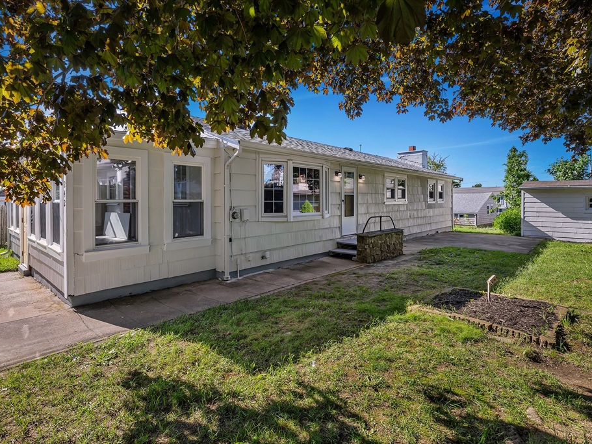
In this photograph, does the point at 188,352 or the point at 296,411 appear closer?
the point at 296,411

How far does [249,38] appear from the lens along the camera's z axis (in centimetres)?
237

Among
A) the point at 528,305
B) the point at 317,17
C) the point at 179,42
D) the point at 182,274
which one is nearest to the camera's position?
the point at 317,17

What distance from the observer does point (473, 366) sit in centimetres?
311

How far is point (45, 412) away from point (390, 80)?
7.13 meters

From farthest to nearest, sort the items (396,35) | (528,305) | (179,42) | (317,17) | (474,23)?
(528,305) → (474,23) → (179,42) → (317,17) → (396,35)

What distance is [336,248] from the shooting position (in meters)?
9.77

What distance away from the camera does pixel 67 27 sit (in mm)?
2125

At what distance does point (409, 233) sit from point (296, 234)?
7.38 m

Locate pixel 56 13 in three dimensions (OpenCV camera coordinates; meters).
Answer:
(-2.41, -2.09, 3.12)

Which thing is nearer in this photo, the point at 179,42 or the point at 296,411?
the point at 296,411

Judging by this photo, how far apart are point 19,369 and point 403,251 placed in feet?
31.4

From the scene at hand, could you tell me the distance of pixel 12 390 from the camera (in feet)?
8.97

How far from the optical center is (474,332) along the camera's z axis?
3.86 m

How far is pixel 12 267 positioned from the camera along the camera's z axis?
26.0 ft

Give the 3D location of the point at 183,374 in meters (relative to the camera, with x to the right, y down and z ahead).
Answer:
(-1.08, 1.45, 2.99)

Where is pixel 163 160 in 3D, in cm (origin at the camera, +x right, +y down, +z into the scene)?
(-247, -115, 581)

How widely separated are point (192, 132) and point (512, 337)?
430 cm

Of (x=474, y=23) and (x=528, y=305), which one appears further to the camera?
(x=528, y=305)

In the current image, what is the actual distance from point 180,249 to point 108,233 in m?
1.28

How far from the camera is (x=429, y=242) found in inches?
500

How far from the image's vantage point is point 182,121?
2.94 m

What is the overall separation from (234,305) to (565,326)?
458 cm
